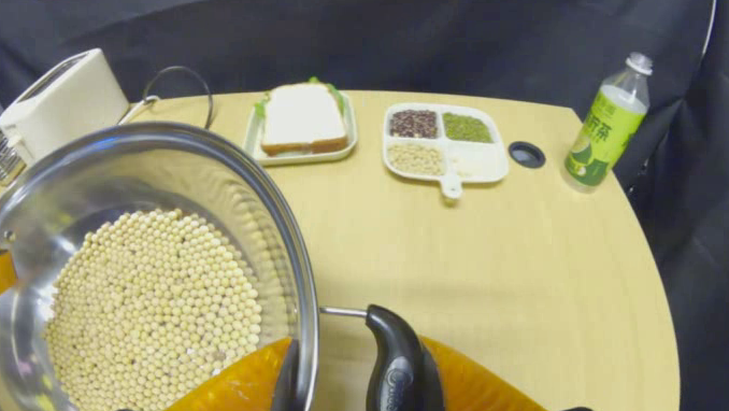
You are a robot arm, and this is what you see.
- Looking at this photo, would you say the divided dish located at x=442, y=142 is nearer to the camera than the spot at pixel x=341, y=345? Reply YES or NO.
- NO.
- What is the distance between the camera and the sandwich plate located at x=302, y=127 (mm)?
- Close to 429 mm.
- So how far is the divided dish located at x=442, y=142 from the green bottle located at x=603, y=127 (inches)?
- That's roughly 8.3 in.
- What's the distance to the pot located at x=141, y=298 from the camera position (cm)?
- Maybe 18.2 cm.
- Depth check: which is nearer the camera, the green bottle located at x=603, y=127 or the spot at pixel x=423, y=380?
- The spot at pixel x=423, y=380, I think.
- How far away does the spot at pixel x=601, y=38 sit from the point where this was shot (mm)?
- About 508 mm.
